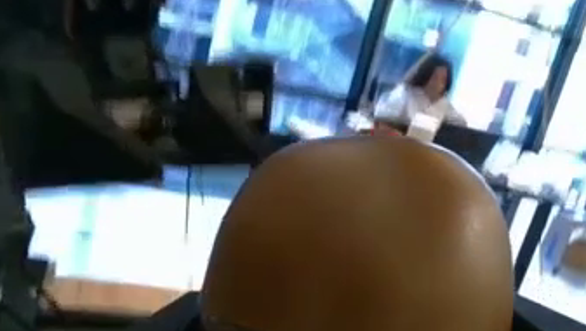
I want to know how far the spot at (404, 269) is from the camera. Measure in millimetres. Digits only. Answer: 71
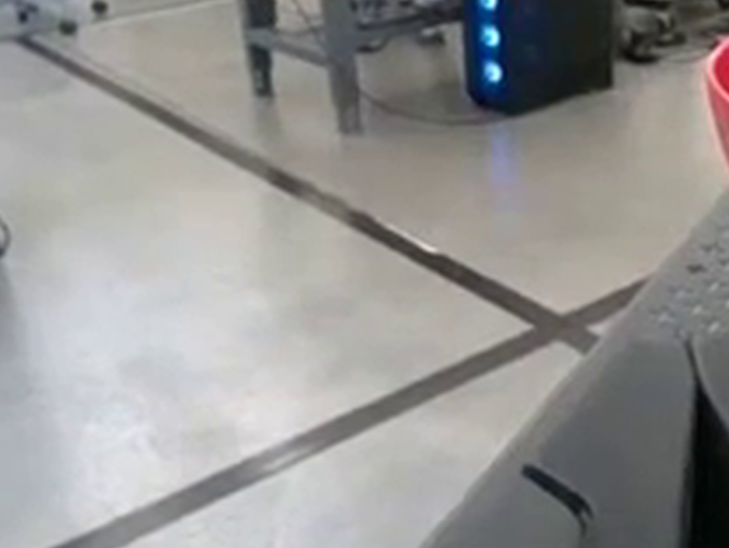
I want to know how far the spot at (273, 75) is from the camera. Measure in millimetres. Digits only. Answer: 4206
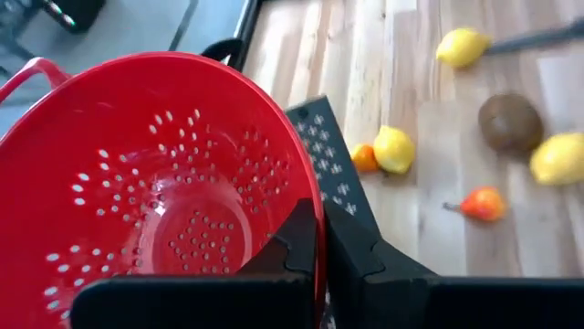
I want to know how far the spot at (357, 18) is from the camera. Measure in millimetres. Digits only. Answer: 476
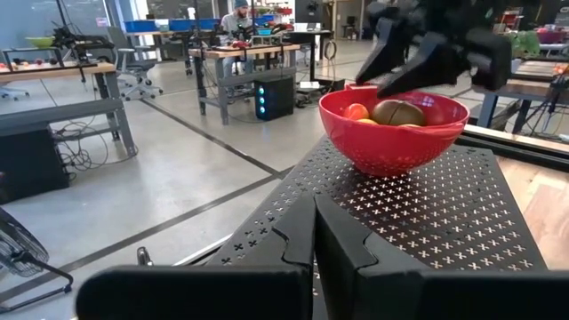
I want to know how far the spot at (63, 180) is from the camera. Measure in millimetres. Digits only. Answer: 2233
